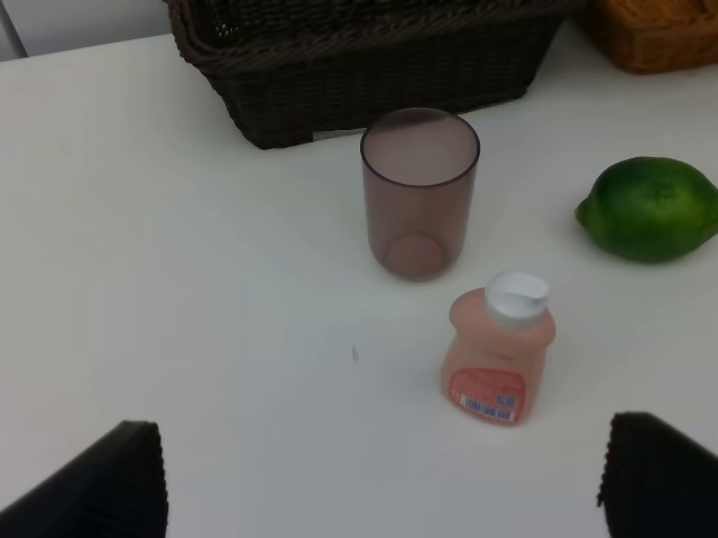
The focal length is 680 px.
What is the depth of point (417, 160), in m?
0.422
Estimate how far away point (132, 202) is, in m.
0.516
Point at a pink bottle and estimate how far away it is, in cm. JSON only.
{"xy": [499, 353], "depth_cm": 33.1}
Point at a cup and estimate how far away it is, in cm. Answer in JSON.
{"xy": [420, 191], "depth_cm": 37.3}
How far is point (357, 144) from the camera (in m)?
0.551
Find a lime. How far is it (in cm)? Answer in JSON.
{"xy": [651, 209], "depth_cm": 42.1}
